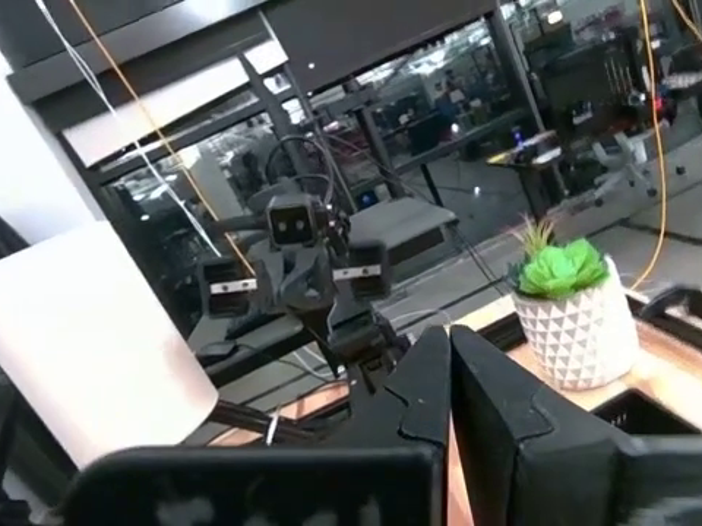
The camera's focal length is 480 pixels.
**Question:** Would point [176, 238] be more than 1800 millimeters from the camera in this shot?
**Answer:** yes

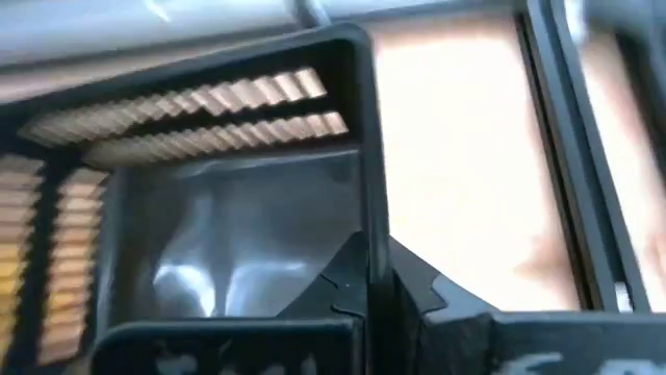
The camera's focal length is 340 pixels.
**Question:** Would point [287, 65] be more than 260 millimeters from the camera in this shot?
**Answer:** no

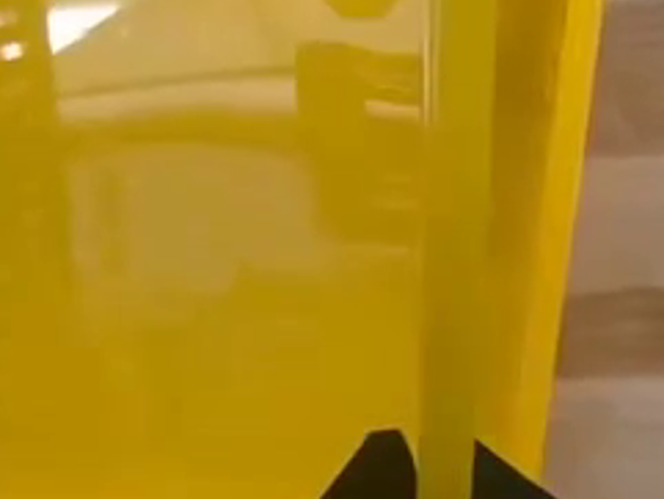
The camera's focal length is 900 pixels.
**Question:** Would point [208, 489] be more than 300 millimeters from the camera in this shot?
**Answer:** no

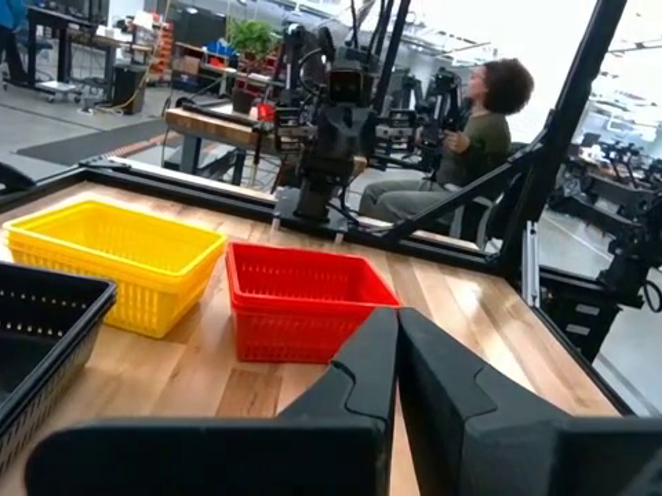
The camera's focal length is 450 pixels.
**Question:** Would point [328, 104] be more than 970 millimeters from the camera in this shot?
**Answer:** no

